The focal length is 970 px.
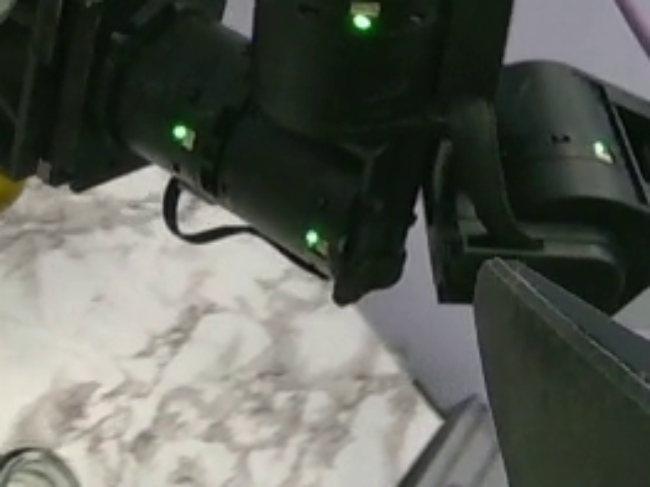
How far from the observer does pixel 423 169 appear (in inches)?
12.06

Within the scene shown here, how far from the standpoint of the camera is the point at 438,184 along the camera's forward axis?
308mm

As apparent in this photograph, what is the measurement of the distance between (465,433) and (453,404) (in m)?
0.042

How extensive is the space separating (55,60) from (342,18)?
0.409 feet

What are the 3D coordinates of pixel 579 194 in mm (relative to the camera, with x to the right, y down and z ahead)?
(75, -15, 294)

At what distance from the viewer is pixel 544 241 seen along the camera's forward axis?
0.969 ft

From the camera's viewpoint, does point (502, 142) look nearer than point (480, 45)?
No

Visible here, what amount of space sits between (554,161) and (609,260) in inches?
1.32

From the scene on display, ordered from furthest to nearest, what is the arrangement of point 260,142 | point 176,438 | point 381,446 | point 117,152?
point 381,446 > point 176,438 > point 117,152 > point 260,142

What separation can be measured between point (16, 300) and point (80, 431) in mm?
98

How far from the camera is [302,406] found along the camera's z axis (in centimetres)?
78.8

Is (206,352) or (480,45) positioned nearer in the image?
(480,45)

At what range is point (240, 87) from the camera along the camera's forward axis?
317 mm

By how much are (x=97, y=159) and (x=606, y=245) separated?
18.1 cm

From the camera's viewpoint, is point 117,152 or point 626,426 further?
point 117,152

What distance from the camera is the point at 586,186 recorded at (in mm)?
297

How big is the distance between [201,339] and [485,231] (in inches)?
18.93

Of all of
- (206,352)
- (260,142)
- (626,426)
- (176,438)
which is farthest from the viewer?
(206,352)

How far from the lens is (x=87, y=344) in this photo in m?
0.669

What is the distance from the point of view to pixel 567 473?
0.115 m

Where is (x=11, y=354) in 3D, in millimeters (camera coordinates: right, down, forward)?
(-204, 72, 622)

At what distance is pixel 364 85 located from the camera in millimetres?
270

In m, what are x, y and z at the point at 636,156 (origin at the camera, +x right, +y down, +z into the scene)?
(0.101, -0.029, 0.326)
